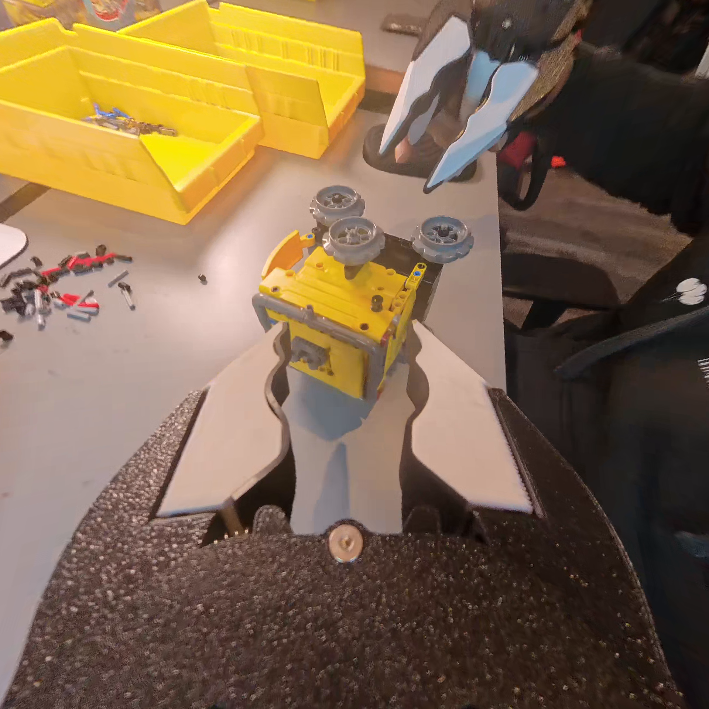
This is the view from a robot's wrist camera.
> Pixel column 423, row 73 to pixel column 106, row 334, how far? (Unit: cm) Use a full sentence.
Pixel column 423, row 73 and pixel column 106, row 334 sit about 34.1 centimeters from each other.
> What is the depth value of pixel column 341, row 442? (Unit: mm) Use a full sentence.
Relative to the camera, pixel column 341, row 442 sits at a depth of 250 millimeters.
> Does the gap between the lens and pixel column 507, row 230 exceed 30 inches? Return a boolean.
true
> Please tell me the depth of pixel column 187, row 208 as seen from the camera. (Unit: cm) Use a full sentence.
Pixel column 187, row 208 has a depth from the camera of 33.7 centimeters.
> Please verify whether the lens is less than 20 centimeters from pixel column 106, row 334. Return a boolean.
false
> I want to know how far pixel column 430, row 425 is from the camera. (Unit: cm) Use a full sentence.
From the viewpoint of this photo, pixel column 430, row 425 is 8.0 centimeters away.
